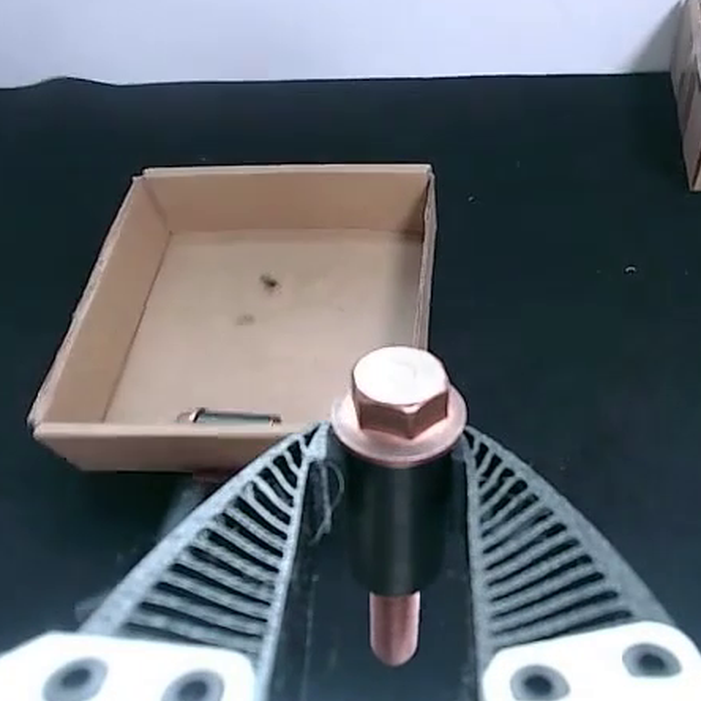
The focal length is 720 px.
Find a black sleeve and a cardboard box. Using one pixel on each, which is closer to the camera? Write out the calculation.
Black sleeve: pixel (395, 531), depth ≈ 12.4 cm
Cardboard box: pixel (292, 340), depth ≈ 36.8 cm
Depths: 12.4 < 36.8
Answer: black sleeve
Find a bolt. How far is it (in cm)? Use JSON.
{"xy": [401, 398], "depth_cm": 11.3}
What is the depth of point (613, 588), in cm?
8.9
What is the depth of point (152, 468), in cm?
31.9
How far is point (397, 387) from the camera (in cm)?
11.6
